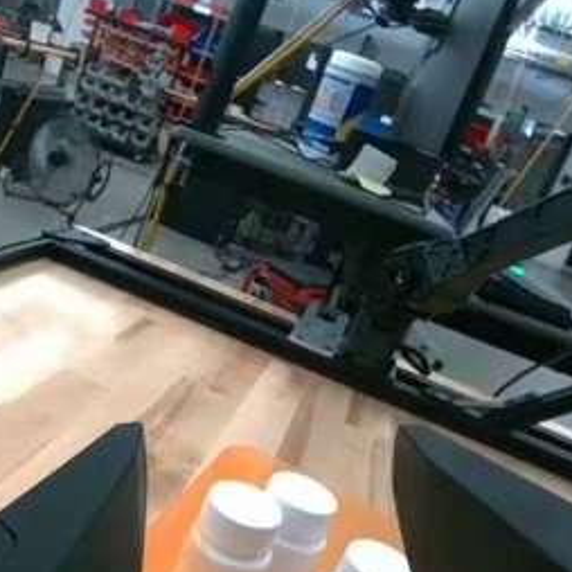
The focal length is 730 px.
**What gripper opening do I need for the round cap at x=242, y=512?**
It's about 1.3 in across.

